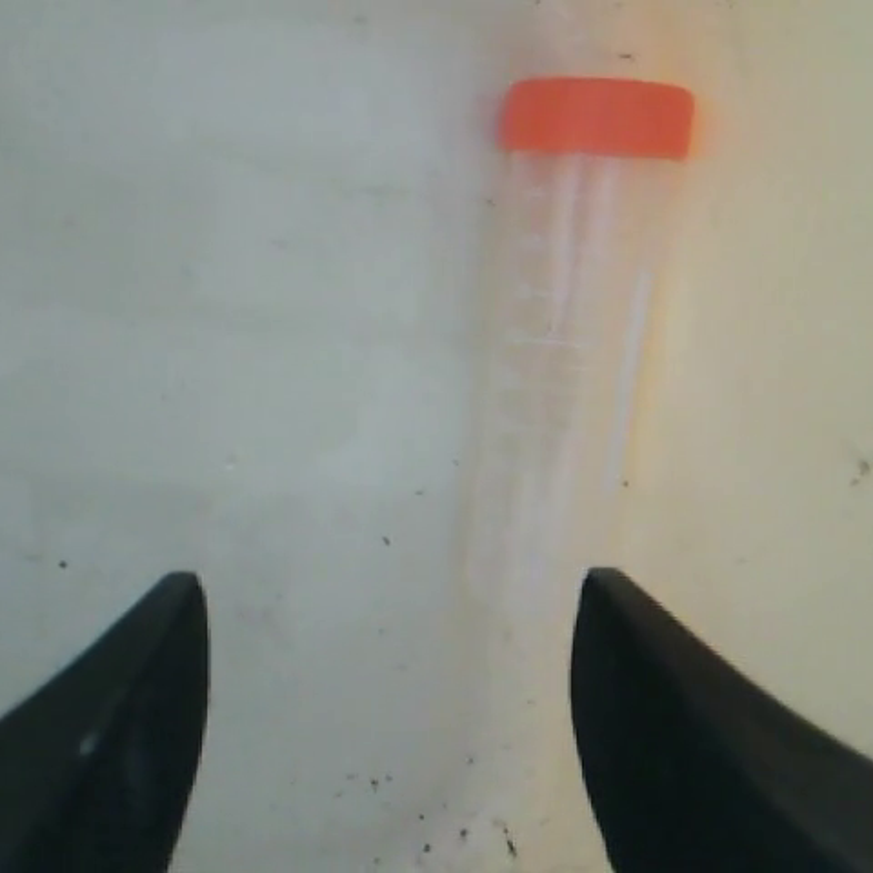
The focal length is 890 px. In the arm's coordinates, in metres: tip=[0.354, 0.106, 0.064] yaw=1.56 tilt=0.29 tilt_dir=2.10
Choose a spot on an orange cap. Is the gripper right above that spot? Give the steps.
Orange cap: pixel (555, 117)
Spot straight below the gripper: (308, 488)
Offset right in the picture ≈ 0.042 m
Offset up in the picture ≈ 0.073 m
Picture right, in the arm's axes = (cos(yaw), sin(yaw)) = (cos(1.56), sin(1.56)) = (0.011, 1.000)
Picture up, in the arm's axes = (-sin(yaw), cos(yaw)) = (-1.000, 0.011)
Move = offset right × picture right + offset up × picture up = 0.042 × (0.011, 1.000) + 0.073 × (-1.000, 0.011) = (-0.073, 0.043) m
Target = tip + move = (0.354, 0.106) + (-0.073, 0.043) = (0.281, 0.149) m
Distance to move = √((-0.073)² + 0.043²) = 0.085 m
Lined up (within 0.02 m)? 0.085 ≥ 0.02, so no
